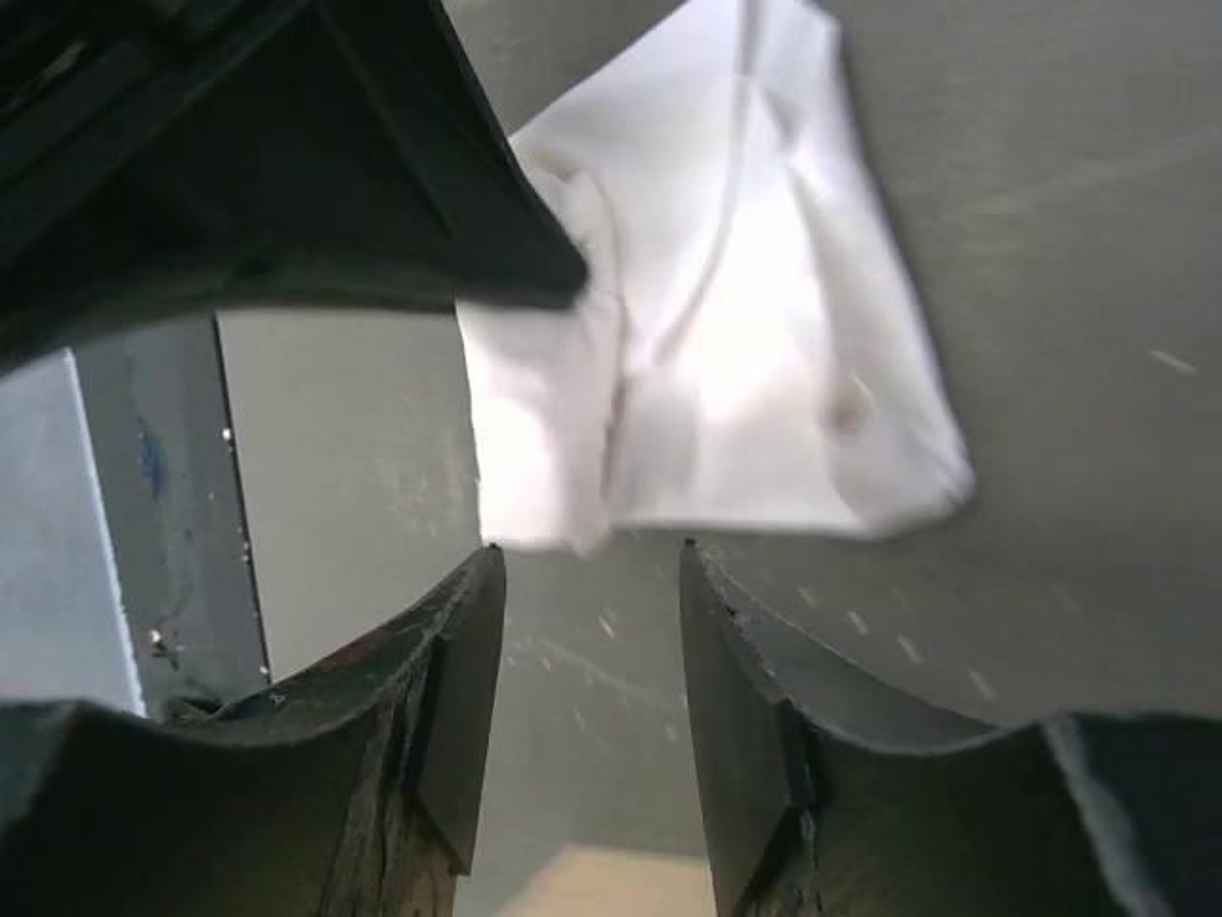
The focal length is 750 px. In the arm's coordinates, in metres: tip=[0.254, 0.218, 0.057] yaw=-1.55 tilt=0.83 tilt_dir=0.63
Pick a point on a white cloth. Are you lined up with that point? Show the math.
White cloth: pixel (736, 377)
Going straight down, the gripper lands at: (679, 518)
Error right in the image ≈ 0.013 m
Error up in the image ≈ 0.035 m
Image right, in the arm's axes = (cos(yaw), sin(yaw)) = (cos(-1.55), sin(-1.55)) = (0.021, -1.000)
Image up, in the arm's axes = (-sin(yaw), cos(yaw)) = (1.000, 0.021)
Move = error right × image right + error up × image up = 0.013 × (0.021, -1.000) + 0.035 × (1.000, 0.021) = (0.035, -0.012) m
Target = tip + move = (0.254, 0.218) + (0.035, -0.012) = (0.289, 0.206) m
Distance to move = √(0.035² + (-0.012)²) = 0.037 m
Lined up (within 0.02 m)? 0.037 ≥ 0.02, so no
